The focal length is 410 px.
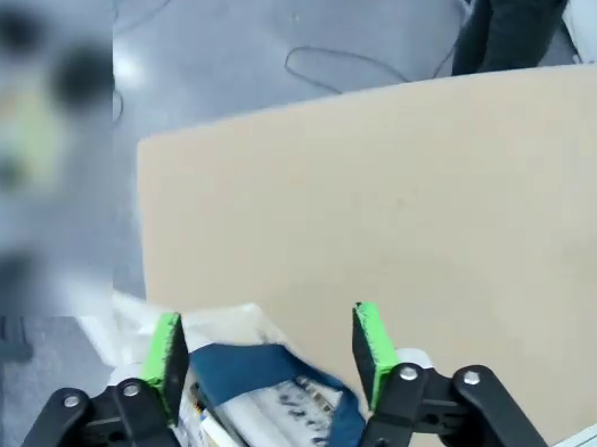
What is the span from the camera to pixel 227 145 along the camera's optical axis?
61.7cm

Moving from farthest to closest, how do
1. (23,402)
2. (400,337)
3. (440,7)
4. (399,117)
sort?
(440,7), (23,402), (399,117), (400,337)

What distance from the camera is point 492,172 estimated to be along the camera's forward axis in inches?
22.64

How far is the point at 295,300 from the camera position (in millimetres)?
550

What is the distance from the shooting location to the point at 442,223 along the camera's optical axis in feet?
1.84

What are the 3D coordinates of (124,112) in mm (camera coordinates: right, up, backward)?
(-810, 521, -1765)

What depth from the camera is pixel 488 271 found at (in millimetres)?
537

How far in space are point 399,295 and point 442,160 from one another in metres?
0.21

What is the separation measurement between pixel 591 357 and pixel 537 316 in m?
0.12

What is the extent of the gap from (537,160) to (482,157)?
99 millimetres

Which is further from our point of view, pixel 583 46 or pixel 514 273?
pixel 583 46

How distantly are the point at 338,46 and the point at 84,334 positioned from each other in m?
1.69

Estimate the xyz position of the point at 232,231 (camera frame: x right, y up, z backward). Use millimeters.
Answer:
(-93, -11, -582)

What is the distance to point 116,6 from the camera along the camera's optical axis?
199.2 cm

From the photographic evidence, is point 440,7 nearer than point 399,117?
No

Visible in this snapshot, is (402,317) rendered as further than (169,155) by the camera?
No

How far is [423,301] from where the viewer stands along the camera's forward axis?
53.4 centimetres

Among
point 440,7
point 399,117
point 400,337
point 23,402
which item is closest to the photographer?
point 400,337

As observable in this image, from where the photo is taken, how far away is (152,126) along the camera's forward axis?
5.657ft

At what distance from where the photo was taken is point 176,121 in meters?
1.72

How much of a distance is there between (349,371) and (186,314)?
0.24 meters

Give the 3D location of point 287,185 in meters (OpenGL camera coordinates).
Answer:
(-0.015, 0.054, -0.593)

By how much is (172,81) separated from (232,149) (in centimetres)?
137.9
